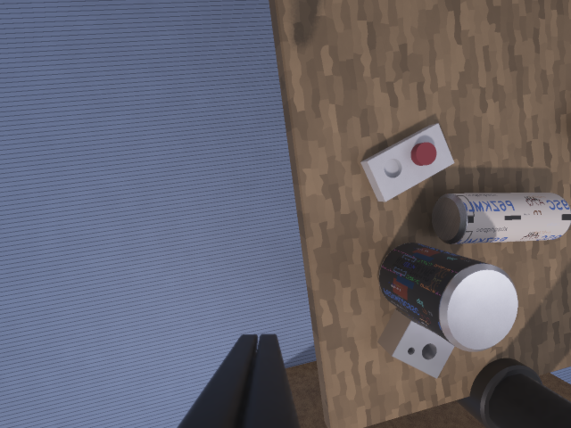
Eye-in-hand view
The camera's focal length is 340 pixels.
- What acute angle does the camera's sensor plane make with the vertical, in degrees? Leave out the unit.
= 77
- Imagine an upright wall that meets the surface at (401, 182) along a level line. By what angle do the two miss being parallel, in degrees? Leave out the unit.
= 89
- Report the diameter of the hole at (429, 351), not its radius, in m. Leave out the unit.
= 0.018
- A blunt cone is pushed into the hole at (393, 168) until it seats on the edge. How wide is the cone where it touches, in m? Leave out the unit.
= 0.020
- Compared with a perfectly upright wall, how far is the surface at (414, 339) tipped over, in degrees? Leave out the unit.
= 90
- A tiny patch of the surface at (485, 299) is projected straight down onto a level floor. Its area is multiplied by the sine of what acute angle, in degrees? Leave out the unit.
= 90
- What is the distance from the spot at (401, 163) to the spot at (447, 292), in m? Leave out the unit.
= 0.141
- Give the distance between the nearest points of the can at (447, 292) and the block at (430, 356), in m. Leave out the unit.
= 0.004
